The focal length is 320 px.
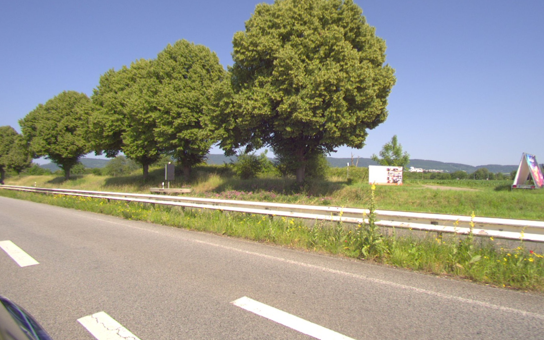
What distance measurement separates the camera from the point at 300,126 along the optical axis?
973 inches

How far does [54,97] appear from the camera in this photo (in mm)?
61846

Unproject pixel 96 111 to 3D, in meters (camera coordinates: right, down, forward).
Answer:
(-21.71, -7.03, 39.64)

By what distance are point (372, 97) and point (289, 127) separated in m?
5.52

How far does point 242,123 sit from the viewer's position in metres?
22.6

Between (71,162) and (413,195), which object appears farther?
(71,162)

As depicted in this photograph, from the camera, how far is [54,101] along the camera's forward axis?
6074 centimetres

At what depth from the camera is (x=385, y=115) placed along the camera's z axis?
23876 mm

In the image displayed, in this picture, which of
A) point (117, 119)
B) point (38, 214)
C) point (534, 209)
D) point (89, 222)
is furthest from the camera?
point (117, 119)

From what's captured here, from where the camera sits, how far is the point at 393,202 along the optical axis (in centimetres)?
1968

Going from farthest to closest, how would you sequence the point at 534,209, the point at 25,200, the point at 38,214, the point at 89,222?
the point at 25,200
the point at 534,209
the point at 38,214
the point at 89,222

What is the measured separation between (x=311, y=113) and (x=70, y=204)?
44.6 ft

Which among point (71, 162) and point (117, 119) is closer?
point (117, 119)

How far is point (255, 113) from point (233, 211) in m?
13.0

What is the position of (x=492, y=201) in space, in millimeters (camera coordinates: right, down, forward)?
(11406, 1580, 16128)

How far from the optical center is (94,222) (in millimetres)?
10089

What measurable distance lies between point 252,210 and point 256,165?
108 feet

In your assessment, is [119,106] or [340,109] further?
[119,106]

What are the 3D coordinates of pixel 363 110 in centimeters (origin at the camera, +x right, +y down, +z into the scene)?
(633, -403, 2177)

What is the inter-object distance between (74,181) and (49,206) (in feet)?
174

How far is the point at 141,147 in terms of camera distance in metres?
36.4

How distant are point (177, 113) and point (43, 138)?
132ft

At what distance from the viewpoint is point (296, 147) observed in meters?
25.7
